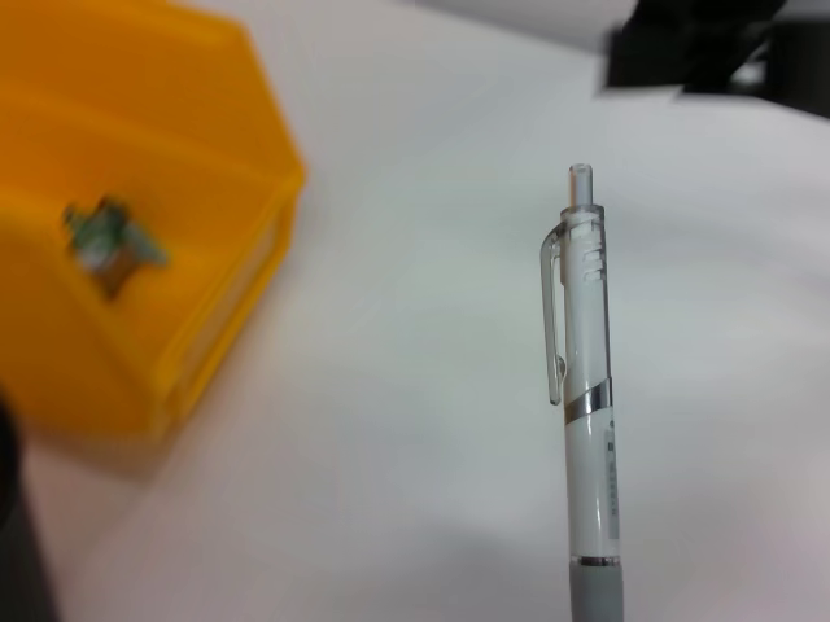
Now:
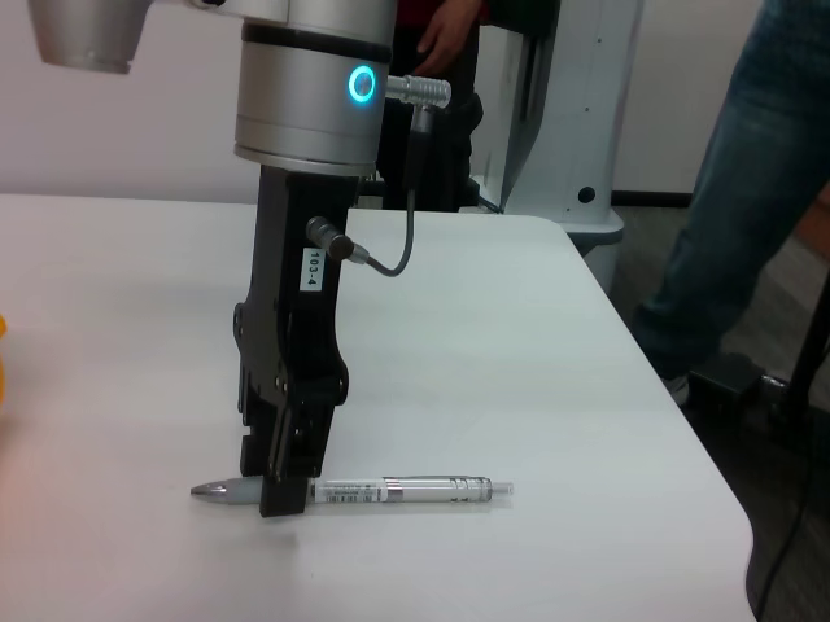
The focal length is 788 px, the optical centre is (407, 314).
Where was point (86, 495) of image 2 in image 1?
[348, 367]
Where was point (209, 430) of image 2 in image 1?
[463, 323]
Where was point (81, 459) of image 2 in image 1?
[343, 324]
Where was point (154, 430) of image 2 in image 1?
[412, 309]
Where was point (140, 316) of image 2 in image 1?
[400, 165]
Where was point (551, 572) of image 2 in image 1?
[798, 587]
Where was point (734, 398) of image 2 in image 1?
out of view
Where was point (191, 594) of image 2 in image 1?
[443, 505]
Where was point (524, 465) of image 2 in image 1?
[783, 454]
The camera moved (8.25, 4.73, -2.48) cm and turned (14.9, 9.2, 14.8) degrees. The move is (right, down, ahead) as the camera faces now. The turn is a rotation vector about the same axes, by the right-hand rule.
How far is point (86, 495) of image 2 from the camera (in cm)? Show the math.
Same point in image 1: (348, 367)
Lens distortion: small
Without the rotation = (348, 367) rotated by (-14.9, -9.2, -14.8) degrees = (257, 616)
Parallax in x = 257 - 86 = 171 px
Pixels from centre = 257 - 407 = -150 px
Depth = (focal length * move right - pixels from centre * move ahead) / parallax = (788 * 8.25 - (-150) * (-2.48)) / 171 = (6501 - 372) / 171 = 6129 / 171 = 35.8 cm
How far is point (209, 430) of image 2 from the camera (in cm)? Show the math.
Same point in image 1: (463, 323)
Lens distortion: small
Without the rotation = (463, 323) rotated by (-14.9, -9.2, -14.8) degrees = (364, 533)
Parallax in x = 364 - 209 = 155 px
Pixels from centre = 364 - 407 = -43 px
Depth = (focal length * move right - pixels from centre * move ahead) / parallax = (788 * 8.25 - (-43) * (-2.48)) / 155 = (6501 - 106.64) / 155 = 6394.36 / 155 = 41.3 cm
